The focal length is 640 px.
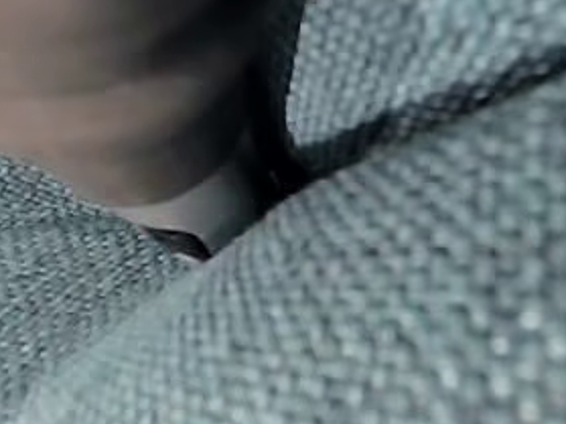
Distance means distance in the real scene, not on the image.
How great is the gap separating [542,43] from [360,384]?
3.8cm

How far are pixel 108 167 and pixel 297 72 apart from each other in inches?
0.97

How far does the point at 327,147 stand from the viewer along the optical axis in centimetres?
7.8

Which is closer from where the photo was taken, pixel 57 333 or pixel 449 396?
pixel 449 396

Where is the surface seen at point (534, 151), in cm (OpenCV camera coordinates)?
(2.4, -0.6, 6.2)

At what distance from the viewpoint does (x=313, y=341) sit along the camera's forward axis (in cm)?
6.8

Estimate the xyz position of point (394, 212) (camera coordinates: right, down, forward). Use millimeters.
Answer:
(12, 0, 68)

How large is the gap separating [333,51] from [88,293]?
47 millimetres

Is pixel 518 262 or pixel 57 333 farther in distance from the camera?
pixel 57 333

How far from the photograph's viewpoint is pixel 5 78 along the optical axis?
6.5cm

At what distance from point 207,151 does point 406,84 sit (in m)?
0.02

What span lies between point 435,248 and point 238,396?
0.03m

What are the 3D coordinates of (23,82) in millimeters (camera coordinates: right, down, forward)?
(-27, -13, 65)

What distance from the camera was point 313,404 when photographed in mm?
65

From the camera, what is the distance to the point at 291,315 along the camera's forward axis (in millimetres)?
71

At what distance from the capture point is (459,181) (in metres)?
0.07

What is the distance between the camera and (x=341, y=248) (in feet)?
0.23

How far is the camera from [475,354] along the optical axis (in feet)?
0.20

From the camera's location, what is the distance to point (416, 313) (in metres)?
0.06
